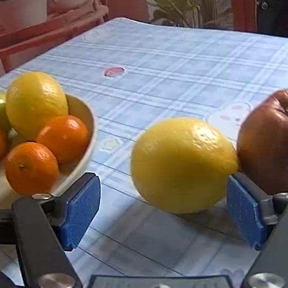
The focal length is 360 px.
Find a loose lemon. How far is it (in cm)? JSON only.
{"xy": [183, 164], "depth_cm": 18.4}
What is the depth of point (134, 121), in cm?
31.5
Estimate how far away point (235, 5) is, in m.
1.10
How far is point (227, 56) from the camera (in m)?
0.40
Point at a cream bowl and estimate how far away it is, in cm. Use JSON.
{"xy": [89, 121], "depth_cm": 27.7}
